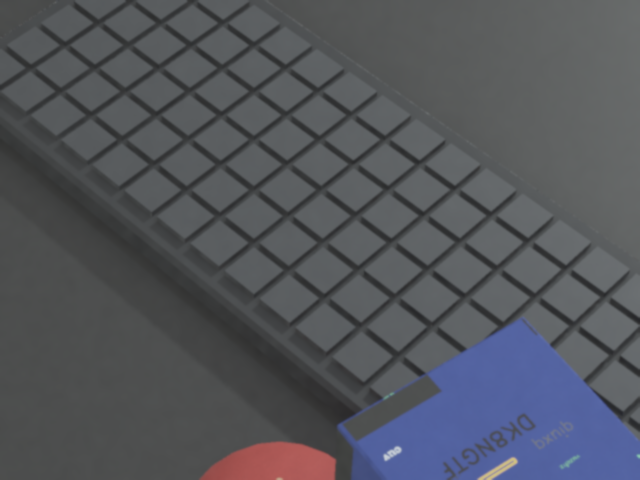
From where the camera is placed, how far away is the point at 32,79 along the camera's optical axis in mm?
721

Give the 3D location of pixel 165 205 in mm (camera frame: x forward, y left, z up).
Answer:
(684, 61, 14)

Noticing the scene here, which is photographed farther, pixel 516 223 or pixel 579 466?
pixel 516 223

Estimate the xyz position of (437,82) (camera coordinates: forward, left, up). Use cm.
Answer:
(74.9, -5.1, 6.9)

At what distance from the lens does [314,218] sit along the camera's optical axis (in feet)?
2.226

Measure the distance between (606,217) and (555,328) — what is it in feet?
0.249

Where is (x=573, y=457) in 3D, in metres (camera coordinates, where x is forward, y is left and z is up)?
(0.443, -0.065, -0.056)

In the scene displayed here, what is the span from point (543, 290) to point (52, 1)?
0.267 meters

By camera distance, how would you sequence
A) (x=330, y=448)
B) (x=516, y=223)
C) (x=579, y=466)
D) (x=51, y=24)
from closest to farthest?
(x=579, y=466)
(x=330, y=448)
(x=516, y=223)
(x=51, y=24)

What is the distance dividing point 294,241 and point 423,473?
9.55 inches

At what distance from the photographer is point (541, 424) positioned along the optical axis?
1.472ft

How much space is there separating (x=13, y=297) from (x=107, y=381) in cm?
5.5

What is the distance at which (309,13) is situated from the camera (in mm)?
774

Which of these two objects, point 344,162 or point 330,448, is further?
point 344,162

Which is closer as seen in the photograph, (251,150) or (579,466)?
(579,466)

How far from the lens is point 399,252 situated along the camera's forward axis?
66.9cm

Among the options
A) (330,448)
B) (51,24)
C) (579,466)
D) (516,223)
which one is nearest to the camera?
(579,466)

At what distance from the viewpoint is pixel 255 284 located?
0.658 meters

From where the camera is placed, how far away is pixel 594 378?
2.095ft

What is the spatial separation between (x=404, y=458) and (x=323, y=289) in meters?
0.220

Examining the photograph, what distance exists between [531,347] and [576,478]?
41 millimetres

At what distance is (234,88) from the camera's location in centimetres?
72.1

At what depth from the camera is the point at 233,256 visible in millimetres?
667
